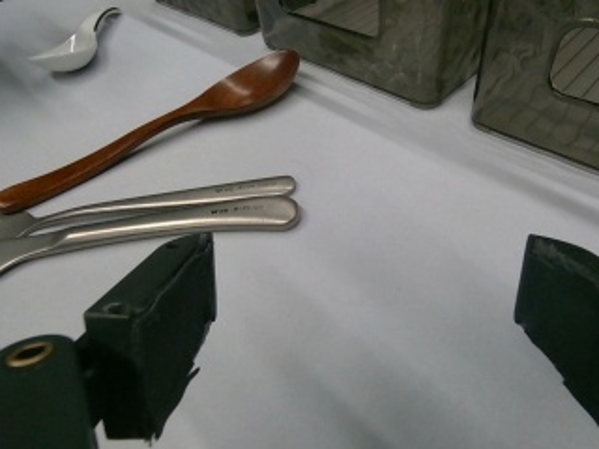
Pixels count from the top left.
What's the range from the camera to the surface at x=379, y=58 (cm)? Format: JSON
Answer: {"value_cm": 22.4}
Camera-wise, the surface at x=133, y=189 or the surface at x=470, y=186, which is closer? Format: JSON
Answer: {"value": "surface at x=470, y=186"}
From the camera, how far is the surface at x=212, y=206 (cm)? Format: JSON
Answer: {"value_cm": 19.3}
